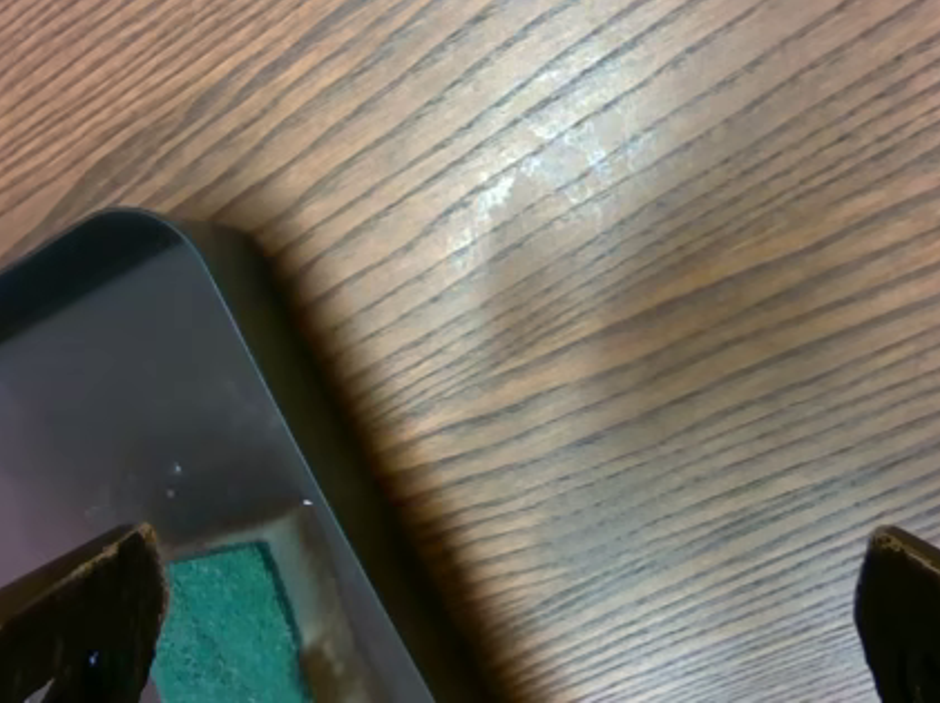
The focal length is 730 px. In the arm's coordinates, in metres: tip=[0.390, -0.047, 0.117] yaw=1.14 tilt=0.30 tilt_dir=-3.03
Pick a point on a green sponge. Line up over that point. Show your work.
Green sponge: pixel (228, 648)
Going straight down, the gripper lands at: (572, 346)
Error right in the picture ~ -0.103 m
Error up in the picture ~ -0.096 m
Picture right, in the arm's axes = (cos(yaw), sin(yaw)) = (cos(1.14), sin(1.14)) = (0.418, 0.909)
Picture up, in the arm's axes = (-sin(yaw), cos(yaw)) = (-0.909, 0.418)
Move = error right * picture right + error up * picture up = -0.103 * (0.418, 0.909) + (-0.096) * (-0.909, 0.418) = (0.044, -0.134) m
Target = tip + move = (0.390, -0.047) + (0.044, -0.134) = (0.434, -0.181) m
Length of the move = sqrt(0.044**2 + (-0.134)**2) = 0.141 m
Lined up before the move (within 0.02 m)? 0.141 >= 0.02, so no
